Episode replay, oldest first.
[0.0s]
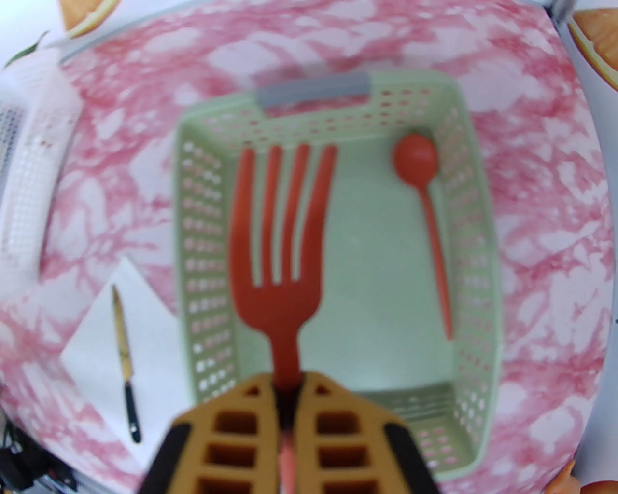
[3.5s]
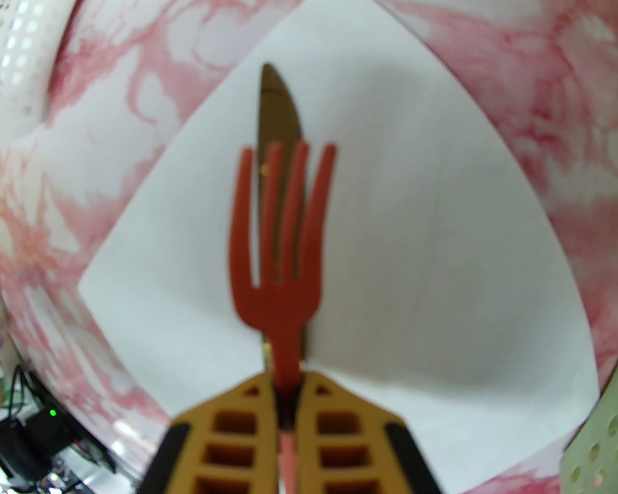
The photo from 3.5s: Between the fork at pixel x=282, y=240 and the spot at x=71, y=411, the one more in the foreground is the fork at pixel x=282, y=240.
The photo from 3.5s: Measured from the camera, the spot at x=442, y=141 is 0.077m away.
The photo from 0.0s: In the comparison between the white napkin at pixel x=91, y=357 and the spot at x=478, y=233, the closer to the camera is the spot at x=478, y=233.
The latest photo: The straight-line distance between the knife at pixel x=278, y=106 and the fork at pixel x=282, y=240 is 0.042m.
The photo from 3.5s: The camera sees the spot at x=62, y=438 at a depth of 0.253m.
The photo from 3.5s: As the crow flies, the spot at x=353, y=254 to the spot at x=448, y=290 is 0.031m.
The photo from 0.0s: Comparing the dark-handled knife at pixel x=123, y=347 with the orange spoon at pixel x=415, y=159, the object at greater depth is the dark-handled knife.
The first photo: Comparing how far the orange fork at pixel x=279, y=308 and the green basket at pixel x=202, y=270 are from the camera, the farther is the green basket.
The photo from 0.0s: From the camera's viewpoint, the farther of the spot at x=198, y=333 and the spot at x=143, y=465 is the spot at x=143, y=465.
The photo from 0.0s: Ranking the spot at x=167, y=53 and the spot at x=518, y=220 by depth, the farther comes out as the spot at x=167, y=53.
